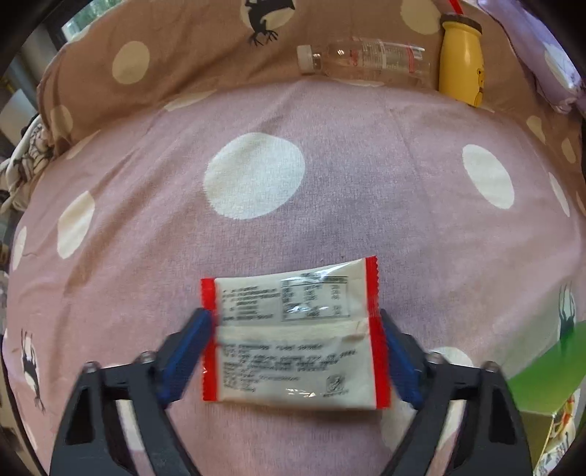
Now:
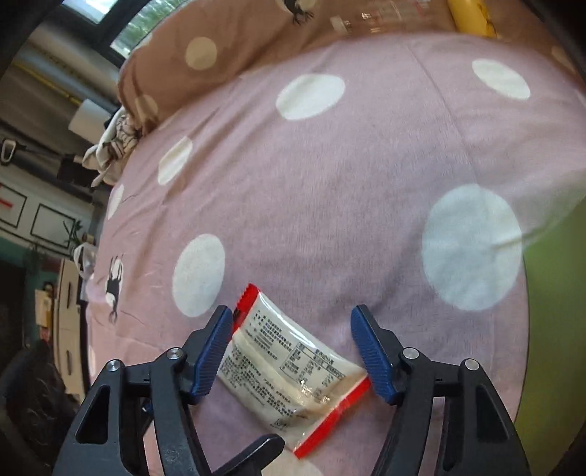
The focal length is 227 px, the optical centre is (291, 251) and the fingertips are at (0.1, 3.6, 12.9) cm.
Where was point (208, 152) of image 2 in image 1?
[111, 234]
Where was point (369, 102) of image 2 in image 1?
[339, 210]
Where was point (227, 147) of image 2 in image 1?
[133, 238]
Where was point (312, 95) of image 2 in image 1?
[257, 173]
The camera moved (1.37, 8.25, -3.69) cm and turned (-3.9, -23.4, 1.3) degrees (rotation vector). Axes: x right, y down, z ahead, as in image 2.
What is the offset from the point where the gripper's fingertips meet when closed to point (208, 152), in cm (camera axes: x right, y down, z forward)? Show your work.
Same point in image 1: (111, 234)
Lens distortion: too large to triangulate
Depth by eye ~ 20.9 cm
Right of the camera ~ -8.6 cm
Down from the camera ~ -10.3 cm
Offset = (right, down, depth) - fingertips = (-8.6, -10.3, 20.9) - (0.1, 3.6, 12.9) = (-8.7, -13.9, 8.0) cm
Between the fingers? no
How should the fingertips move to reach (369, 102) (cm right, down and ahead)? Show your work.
Same point in image 1: (339, 210)
Lens distortion: too large to triangulate
Depth by eye ~ 14.1 cm
Right of the camera ~ 6.1 cm
Down from the camera ~ -11.6 cm
Offset = (right, down, depth) - fingertips = (6.1, -11.6, 14.1) - (0.1, 3.6, 12.9) = (6.0, -15.2, 1.2) cm
Between the fingers? no
